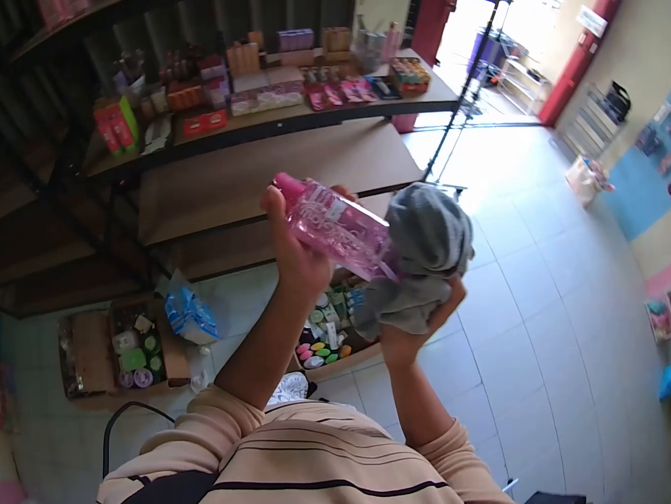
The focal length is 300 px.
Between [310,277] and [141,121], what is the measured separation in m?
0.736

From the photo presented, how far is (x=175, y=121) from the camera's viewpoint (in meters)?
0.701

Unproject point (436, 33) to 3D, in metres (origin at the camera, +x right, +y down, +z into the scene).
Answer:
(0.553, -1.140, 1.227)

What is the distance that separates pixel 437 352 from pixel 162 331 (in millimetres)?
1185

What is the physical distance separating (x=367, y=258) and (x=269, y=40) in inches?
52.30

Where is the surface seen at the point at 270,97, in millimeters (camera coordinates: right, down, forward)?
(-168, -409, 717)

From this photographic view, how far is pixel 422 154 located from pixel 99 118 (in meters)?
1.941

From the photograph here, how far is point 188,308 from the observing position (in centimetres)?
100.9

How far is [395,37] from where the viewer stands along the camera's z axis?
833 millimetres

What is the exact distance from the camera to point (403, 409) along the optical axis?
33.7 centimetres

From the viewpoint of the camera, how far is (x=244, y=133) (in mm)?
1458

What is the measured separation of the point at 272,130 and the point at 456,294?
1.487 metres

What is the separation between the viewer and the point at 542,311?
4.698 feet

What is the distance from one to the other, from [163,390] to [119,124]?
0.906 metres

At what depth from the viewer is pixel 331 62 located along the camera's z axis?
0.861 m

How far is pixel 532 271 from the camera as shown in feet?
5.190

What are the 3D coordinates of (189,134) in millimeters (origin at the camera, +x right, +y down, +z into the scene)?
(-375, -306, 675)

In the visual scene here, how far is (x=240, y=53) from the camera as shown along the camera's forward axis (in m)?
0.736
